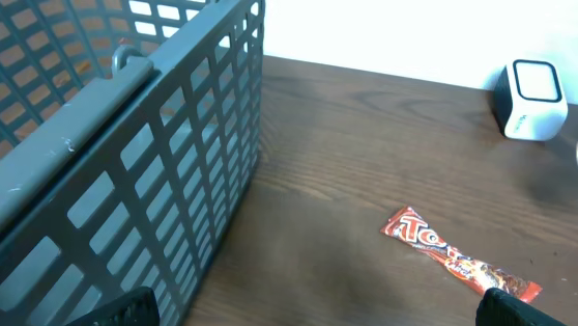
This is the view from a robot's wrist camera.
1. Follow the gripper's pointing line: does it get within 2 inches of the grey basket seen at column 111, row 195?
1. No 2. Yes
1.
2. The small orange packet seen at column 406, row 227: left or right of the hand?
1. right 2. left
1.
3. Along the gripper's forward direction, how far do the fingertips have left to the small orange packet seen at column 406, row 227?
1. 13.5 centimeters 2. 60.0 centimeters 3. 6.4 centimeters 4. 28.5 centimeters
4.
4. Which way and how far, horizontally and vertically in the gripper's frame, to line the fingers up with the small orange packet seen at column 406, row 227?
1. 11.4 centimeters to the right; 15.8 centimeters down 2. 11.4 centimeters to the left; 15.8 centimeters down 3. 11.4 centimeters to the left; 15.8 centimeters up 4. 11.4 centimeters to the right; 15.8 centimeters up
1.
